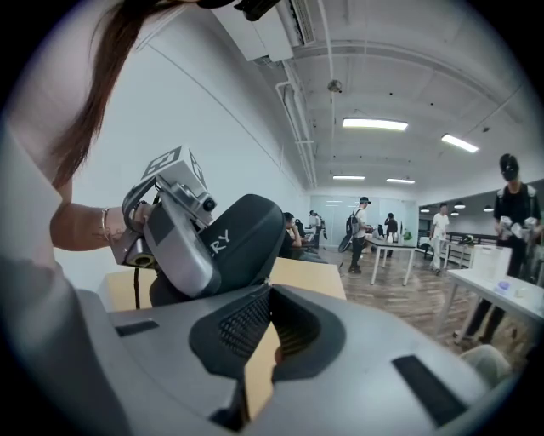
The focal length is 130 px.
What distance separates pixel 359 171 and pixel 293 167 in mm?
3194

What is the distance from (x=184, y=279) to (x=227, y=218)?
0.06m

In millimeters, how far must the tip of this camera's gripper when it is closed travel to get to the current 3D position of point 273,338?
312

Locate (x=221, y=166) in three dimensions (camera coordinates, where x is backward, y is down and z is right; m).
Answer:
(-1.114, -0.508, -0.481)

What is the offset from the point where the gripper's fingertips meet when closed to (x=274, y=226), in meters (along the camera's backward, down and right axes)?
(-0.009, -0.048, 0.008)

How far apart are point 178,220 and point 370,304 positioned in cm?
215.9

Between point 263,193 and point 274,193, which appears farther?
point 274,193

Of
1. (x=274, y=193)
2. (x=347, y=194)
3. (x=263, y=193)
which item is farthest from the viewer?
(x=347, y=194)

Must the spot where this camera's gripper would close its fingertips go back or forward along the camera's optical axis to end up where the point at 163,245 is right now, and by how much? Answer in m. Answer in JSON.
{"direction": "back", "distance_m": 0.037}

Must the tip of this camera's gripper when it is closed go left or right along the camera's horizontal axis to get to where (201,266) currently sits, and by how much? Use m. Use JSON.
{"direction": "left", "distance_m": 0.033}

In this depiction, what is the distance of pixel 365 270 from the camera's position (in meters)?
2.49

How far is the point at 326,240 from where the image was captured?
487.7 centimetres

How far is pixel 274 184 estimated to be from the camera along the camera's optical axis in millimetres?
2352

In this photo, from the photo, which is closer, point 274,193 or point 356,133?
point 274,193

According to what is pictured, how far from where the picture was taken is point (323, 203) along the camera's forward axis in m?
5.06

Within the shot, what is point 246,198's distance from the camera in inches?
5.06

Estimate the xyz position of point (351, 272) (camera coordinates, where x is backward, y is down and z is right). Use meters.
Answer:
(-2.454, 1.155, 1.736)

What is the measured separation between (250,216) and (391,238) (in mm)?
2981

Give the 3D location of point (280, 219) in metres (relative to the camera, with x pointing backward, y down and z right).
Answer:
(-0.121, -0.001, 0.007)

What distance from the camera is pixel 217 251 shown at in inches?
3.59

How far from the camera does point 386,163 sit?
371.4cm

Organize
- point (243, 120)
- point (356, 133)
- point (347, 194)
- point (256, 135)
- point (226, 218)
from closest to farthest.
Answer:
point (226, 218) → point (243, 120) → point (256, 135) → point (356, 133) → point (347, 194)

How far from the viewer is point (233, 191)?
1.31 m

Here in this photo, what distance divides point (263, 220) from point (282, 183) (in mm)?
2781

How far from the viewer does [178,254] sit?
67 millimetres

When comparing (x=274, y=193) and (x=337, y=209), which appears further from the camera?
(x=337, y=209)

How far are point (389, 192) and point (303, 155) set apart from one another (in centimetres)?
414.9
